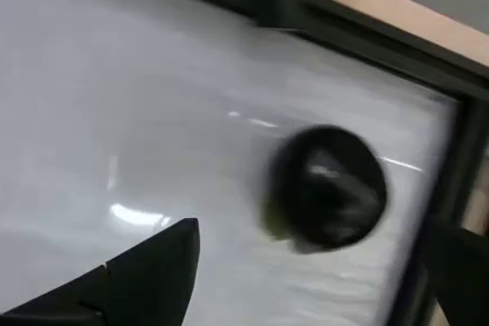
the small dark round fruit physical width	5.5 centimeters
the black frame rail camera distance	22.7 centimeters
